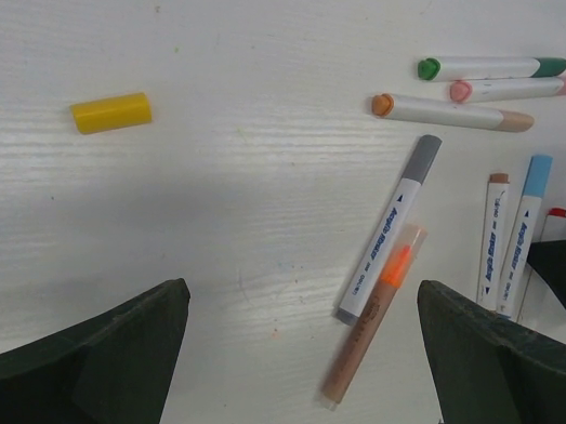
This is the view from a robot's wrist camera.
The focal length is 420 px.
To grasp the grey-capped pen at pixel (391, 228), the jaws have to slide right.
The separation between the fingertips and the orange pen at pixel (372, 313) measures 11.0 centimetres.
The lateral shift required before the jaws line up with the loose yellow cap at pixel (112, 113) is 8.1 centimetres left.
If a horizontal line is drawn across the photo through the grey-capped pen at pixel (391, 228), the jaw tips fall below it.
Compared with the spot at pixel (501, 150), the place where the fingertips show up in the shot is lower.
